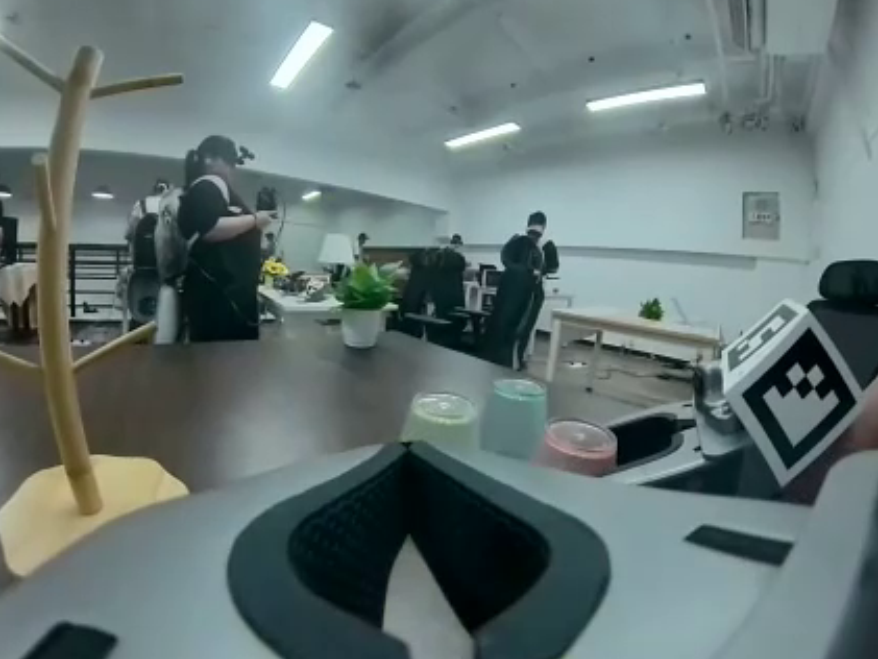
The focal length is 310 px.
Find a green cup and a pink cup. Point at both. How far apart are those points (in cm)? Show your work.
Green cup: pixel (443, 420), depth ≈ 23.9 cm
Pink cup: pixel (576, 447), depth ≈ 18.5 cm
Gap across the image ≈ 8.6 cm
Depth gap = 23.9 − 18.5 = 5.4 cm
Distance = √(gap across the image² + depth gap²) = √(8.6² + 5.4²) = 10.2 cm
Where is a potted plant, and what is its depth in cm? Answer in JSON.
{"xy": [363, 295], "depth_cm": 74.5}
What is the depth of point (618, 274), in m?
3.92
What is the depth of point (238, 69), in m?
3.34
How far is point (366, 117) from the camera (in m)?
4.67
